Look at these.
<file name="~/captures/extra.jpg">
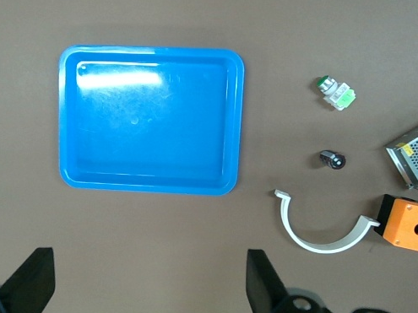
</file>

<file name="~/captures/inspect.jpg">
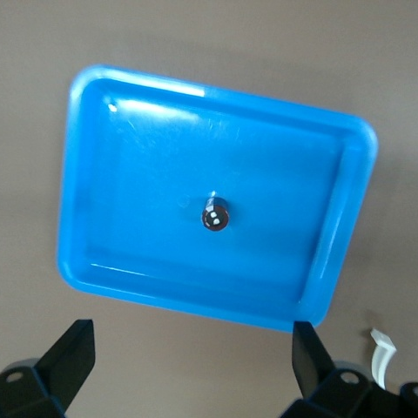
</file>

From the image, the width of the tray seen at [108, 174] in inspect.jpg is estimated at 33.3 centimetres.
